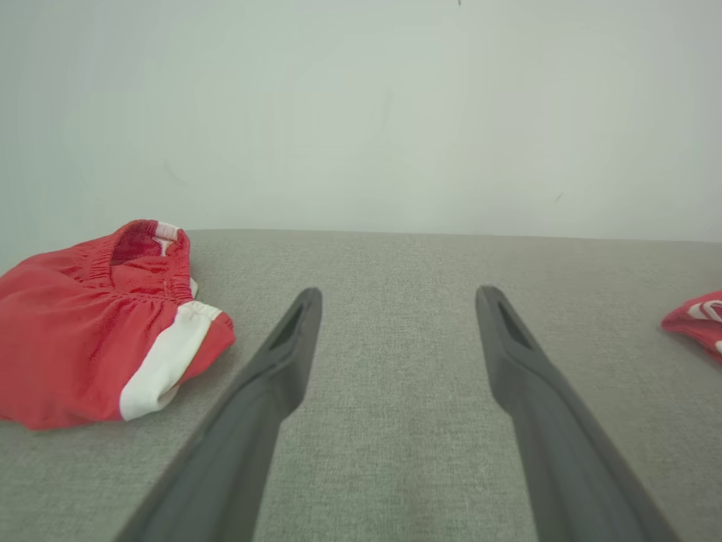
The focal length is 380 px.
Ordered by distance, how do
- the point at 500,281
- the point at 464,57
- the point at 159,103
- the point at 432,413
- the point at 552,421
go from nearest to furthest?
the point at 552,421, the point at 432,413, the point at 500,281, the point at 464,57, the point at 159,103

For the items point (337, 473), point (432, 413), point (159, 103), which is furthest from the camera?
point (159, 103)

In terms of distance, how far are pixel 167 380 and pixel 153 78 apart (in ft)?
1.595

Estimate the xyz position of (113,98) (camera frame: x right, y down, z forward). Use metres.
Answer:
(-0.334, -0.235, 0.540)

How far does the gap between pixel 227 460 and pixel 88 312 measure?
0.203m

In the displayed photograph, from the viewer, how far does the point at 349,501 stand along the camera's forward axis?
167 millimetres

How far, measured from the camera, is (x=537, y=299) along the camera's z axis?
289 millimetres

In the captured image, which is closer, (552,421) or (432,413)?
(552,421)

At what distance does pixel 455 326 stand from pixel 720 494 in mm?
166

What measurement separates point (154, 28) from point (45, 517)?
54.4cm

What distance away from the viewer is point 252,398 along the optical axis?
7.4 cm

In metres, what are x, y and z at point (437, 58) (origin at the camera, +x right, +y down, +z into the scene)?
(0.101, -0.275, 0.487)

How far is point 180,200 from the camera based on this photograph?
59.8 centimetres

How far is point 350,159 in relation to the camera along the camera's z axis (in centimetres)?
55.2

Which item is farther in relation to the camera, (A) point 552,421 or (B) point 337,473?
(B) point 337,473

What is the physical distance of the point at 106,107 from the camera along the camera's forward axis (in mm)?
546

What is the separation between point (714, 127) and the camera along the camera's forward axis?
19.31 inches

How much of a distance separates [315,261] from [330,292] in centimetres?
6.2

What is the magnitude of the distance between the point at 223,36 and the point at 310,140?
16.1 centimetres

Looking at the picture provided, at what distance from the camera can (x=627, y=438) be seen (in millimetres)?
182

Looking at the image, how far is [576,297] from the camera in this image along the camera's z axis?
11.44 inches

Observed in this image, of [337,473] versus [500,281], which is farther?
[500,281]

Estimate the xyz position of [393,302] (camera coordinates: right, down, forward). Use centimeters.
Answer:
(2.7, 2.5, 29.1)
